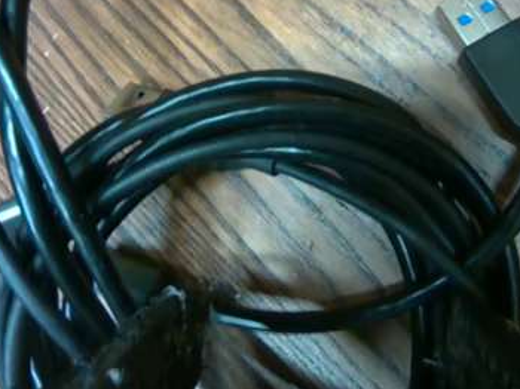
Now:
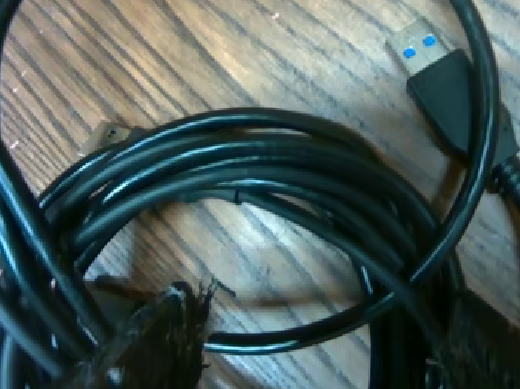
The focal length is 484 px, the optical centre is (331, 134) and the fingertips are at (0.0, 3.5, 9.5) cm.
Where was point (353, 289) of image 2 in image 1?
[404, 269]
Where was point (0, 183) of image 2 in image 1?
[22, 128]
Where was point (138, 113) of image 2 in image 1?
[173, 76]
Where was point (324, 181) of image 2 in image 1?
[371, 154]
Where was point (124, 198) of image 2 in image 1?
[154, 157]
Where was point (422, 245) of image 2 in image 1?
[478, 231]
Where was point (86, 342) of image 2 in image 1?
[102, 314]
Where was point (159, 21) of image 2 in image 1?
out of view
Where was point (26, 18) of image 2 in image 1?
out of view
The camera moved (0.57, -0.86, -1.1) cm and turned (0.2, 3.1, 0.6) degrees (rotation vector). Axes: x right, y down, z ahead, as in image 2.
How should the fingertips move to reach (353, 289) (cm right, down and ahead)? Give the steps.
Same point in image 1: (404, 269)
Lens distortion: small
Without the rotation = (404, 269) rotated by (-0.2, -3.1, -0.6) degrees = (379, 269)
Shift in x = 379 - 353 = 26 px
Pixels from centre = 379 - 331 = 48 px
Depth = (focal length * move right - pixels from centre * move ahead) / shift = (484 * 0.57 - 48 * (-1.1)) / 26 = (275.88 - (-52.8)) / 26 = 328.68 / 26 = 12.6 cm
Right of the camera = (x - centre x) * depth / focal length = (353 - 331) * 12.6 / 484 = 0.6 cm
Down from the camera = (y - centre y) * depth / focal length = (289 - 134) * 12.6 / 484 = 4.0 cm
Offset = (right, down, depth) - fingertips = (0.6, 4.0, 12.6) - (0.0, 3.5, 9.5) = (0.6, 0.5, 3.1) cm
Is that point where the fingertips would close? no
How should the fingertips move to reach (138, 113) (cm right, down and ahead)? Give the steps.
Same point in image 1: (173, 76)
Lens distortion: small
Without the rotation = (173, 76) rotated by (-0.2, -3.1, -0.6) degrees = (143, 78)
Shift in y = 78 - 113 = -35 px
Pixels from centre = 78 - 134 = -56 px
Depth = (focal length * move down - pixels from centre * move ahead) / shift = (484 * (-0.86) - (-56) * (-1.1)) / (-35) = (-416.24 - 61.6) / (-35) = -477.84 / (-35) = 13.7 cm
Right of the camera = (x - centre x) * depth / focal length = (138 - 331) * 13.7 / 484 = -5.5 cm
Down from the camera = (y - centre y) * depth / focal length = (113 - 134) * 13.7 / 484 = -0.6 cm
Offset = (right, down, depth) - fingertips = (-5.5, -0.6, 13.7) - (0.0, 3.5, 9.5) = (-5.5, -4.1, 4.2) cm
Is that point where the fingertips would close? no
